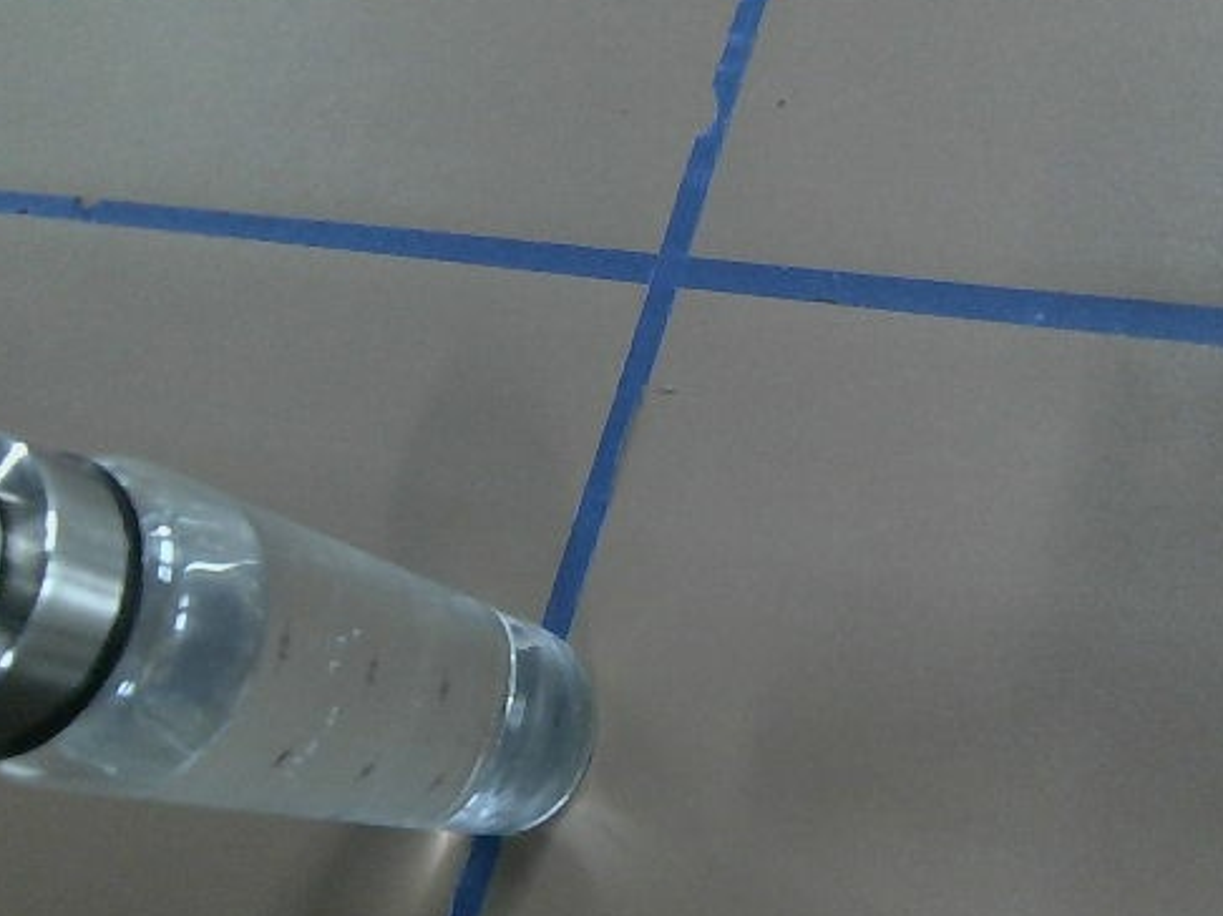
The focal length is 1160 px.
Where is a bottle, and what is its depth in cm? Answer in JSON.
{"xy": [167, 642], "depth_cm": 19.7}
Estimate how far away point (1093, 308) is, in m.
0.303
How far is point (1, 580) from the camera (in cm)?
17.9
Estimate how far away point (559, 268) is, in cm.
36.6
